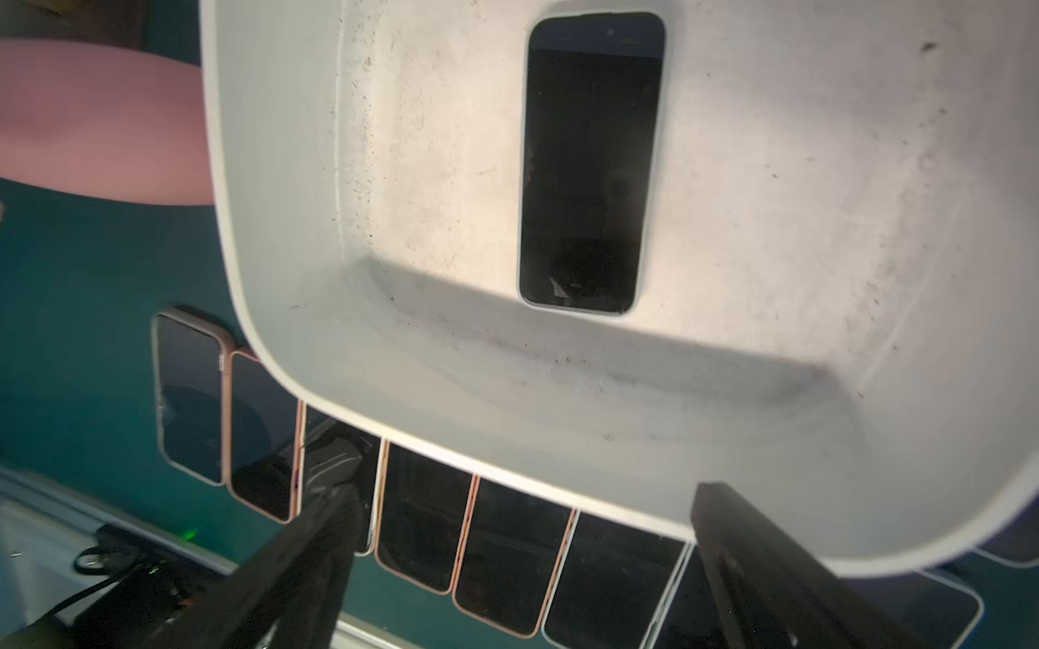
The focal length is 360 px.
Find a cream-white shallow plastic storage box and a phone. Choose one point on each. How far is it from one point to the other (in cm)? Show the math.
Cream-white shallow plastic storage box: pixel (817, 366), depth ≈ 20.1 cm
Phone: pixel (597, 55), depth ≈ 18.8 cm
Gap across the image ≈ 19.6 cm
Depth gap = 20.1 - 18.8 = 1.3 cm
Total distance = sqrt(gap across the image^2 + depth gap^2) = sqrt(19.6^2 + 1.3^2) = 19.6 cm
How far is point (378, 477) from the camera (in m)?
0.294
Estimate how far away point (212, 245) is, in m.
0.288
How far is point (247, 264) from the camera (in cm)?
18.3
